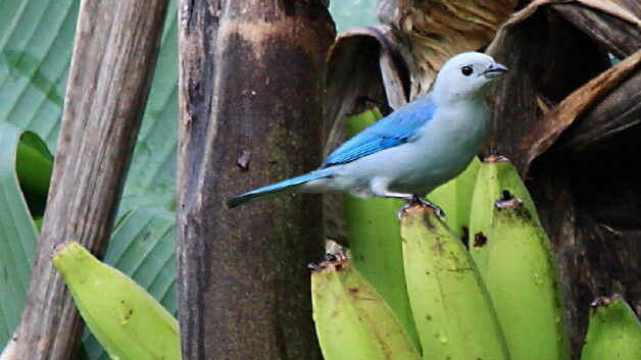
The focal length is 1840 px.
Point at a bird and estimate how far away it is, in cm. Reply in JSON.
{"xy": [407, 142], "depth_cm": 102.0}
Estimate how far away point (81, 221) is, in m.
1.107
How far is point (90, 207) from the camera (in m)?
1.108
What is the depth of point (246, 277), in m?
0.897
